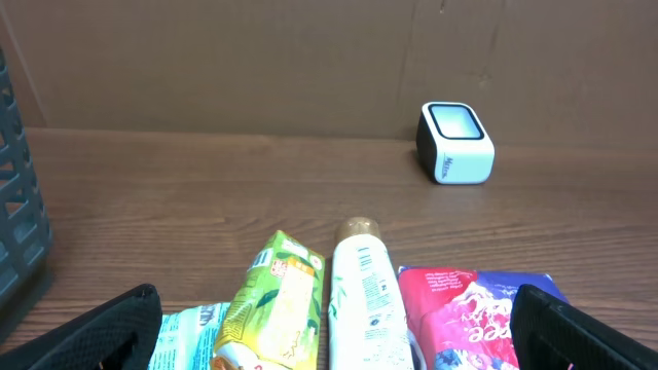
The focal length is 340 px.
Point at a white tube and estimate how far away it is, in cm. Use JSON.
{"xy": [368, 340], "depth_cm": 22.9}
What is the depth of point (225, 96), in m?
0.593
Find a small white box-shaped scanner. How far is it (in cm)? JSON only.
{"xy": [453, 142], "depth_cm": 48.0}
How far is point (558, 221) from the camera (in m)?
0.434
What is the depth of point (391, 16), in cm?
53.5
